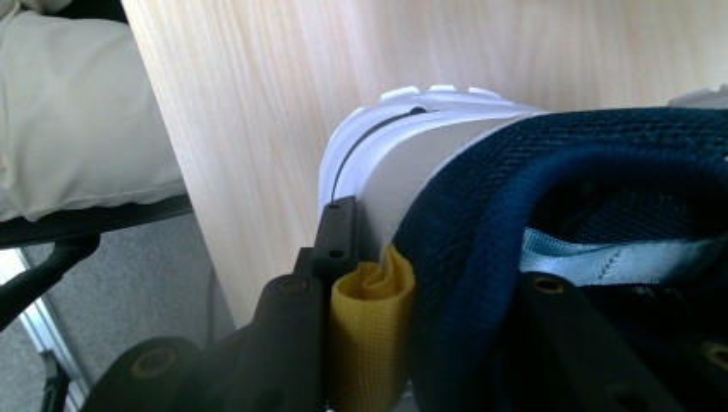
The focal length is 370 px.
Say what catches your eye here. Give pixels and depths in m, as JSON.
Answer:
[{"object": "navy collar", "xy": [515, 181], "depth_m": 0.072}]

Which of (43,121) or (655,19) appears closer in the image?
(655,19)

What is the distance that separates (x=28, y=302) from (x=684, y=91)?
628 millimetres

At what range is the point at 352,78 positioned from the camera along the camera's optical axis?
0.822ft

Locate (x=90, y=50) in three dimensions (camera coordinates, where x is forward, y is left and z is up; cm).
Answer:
(34.6, 25.6, 14.5)

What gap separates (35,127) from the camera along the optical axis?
1.083 ft

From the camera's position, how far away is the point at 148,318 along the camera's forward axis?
101.5 cm

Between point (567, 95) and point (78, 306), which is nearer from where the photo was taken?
point (567, 95)

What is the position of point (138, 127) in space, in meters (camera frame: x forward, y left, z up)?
(0.347, 0.211, 0.073)

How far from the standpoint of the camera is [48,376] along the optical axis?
103.8 centimetres

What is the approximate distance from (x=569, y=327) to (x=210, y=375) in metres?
0.060

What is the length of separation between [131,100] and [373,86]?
0.240m

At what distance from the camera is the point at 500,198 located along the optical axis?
71 mm

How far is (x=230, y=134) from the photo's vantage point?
259 mm

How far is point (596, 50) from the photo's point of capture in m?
0.248

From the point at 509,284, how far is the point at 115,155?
39.1 centimetres

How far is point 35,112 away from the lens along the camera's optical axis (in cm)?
32.8

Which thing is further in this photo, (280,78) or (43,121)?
(43,121)
